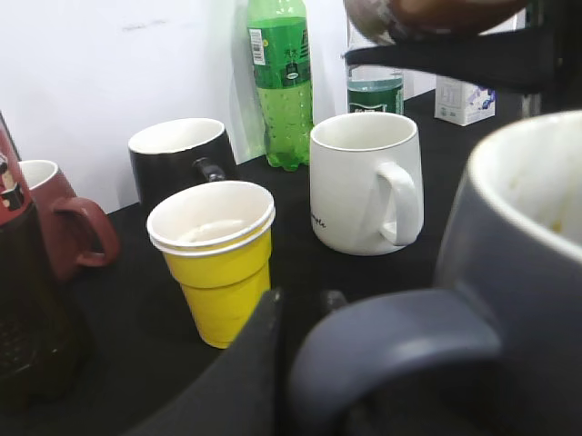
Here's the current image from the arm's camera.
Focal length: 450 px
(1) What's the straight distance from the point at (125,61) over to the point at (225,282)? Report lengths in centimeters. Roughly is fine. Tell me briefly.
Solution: About 28 centimeters.
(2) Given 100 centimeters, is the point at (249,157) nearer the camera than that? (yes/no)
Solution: yes
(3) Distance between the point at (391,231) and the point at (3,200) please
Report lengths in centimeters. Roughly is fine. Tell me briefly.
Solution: Roughly 23 centimeters.
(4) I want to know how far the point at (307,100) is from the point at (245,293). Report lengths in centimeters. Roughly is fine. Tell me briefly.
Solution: Roughly 27 centimeters.
